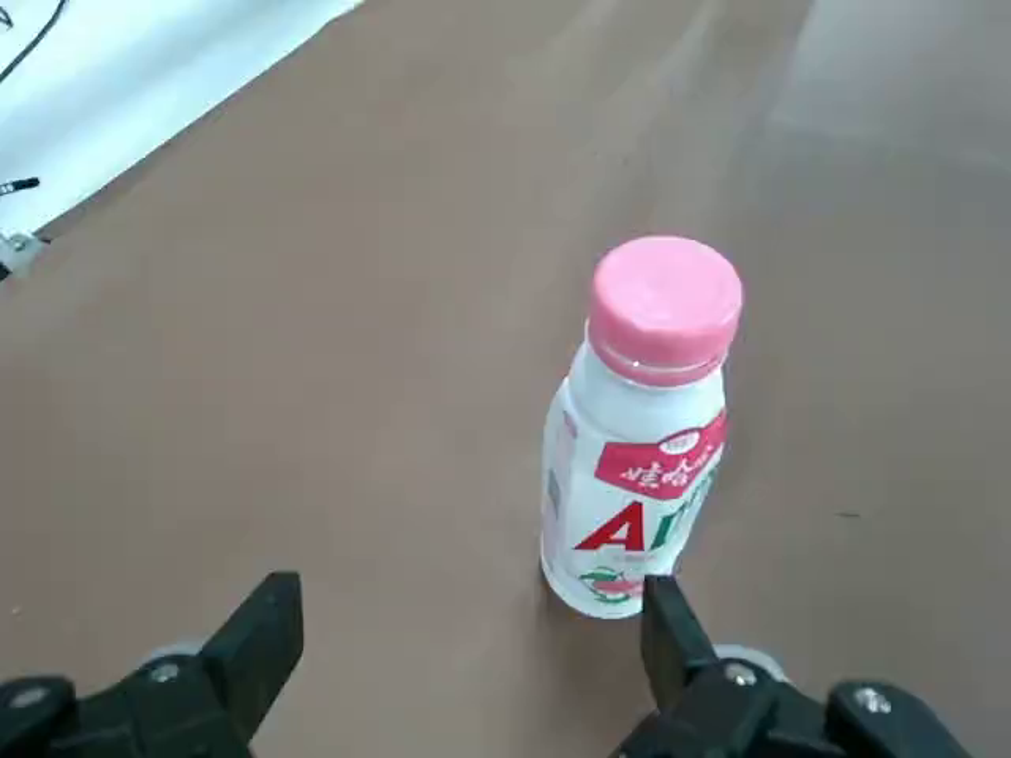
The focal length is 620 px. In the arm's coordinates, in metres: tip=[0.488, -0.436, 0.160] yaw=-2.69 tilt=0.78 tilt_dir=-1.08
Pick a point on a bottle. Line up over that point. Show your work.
Bottle: at (631, 491)
Where the gripper would land: (510, 705)
Error right in the picture ~ 0.046 m
Error up in the picture ~ 0.041 m
Picture right, in the arm's axes = (cos(yaw), sin(yaw)) = (cos(-2.69), sin(-2.69)) = (-0.900, -0.436)
Picture up, in the arm's axes = (-sin(yaw), cos(yaw)) = (0.436, -0.900)
Move = error right * picture right + error up * picture up = 0.046 * (-0.900, -0.436) + 0.041 * (0.436, -0.900) = (-0.024, -0.057) m
Goal = tip + move = (0.488, -0.436) + (-0.024, -0.057) = (0.464, -0.493) m
Distance to move = sqrt((-0.024)**2 + (-0.057)**2) = 0.062 m
Lined up to begin with (within 0.02 m)? 0.062 >= 0.02, so no
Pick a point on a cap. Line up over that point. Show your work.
Cap: at (664, 302)
Where the gripper would land: (510, 705)
Error right in the picture ~ 0.051 m
Error up in the picture ~ 0.060 m
Picture right, in the arm's axes = (cos(yaw), sin(yaw)) = (cos(-2.69), sin(-2.69)) = (-0.900, -0.436)
Picture up, in the arm's axes = (-sin(yaw), cos(yaw)) = (0.436, -0.900)
Move = error right * picture right + error up * picture up = 0.051 * (-0.900, -0.436) + 0.060 * (0.436, -0.900) = (-0.020, -0.076) m
Goal = tip + move = (0.488, -0.436) + (-0.020, -0.076) = (0.468, -0.512) m
Distance to move = sqrt((-0.020)**2 + (-0.076)**2) = 0.079 m
Lined up to begin with (within 0.02 m)? 0.079 >= 0.02, so no
